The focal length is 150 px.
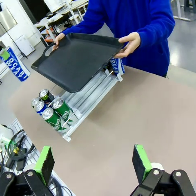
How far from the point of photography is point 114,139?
51.9 centimetres

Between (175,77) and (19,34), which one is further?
(19,34)

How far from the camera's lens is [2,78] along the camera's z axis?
3.713 metres

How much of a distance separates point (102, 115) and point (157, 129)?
228 millimetres

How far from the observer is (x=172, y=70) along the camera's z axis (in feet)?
5.718

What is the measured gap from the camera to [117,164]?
0.458 metres

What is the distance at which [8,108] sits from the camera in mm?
2584

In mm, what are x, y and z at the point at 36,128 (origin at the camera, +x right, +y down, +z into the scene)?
(-308, 150, 694)

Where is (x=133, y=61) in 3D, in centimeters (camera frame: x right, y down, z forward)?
(19.9, -20.8, 80.2)

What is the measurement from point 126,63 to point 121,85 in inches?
9.46

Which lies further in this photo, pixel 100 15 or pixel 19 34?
pixel 19 34

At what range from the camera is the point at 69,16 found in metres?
3.112

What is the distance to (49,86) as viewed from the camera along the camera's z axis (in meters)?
0.876

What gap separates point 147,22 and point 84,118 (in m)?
0.539

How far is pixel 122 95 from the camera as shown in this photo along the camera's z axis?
2.088 ft

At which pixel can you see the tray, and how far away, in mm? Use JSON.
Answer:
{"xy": [75, 61], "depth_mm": 593}

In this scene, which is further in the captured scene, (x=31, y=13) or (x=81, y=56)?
(x=31, y=13)

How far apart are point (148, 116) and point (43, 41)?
3612mm

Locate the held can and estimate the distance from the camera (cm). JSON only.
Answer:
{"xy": [14, 67], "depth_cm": 43.6}
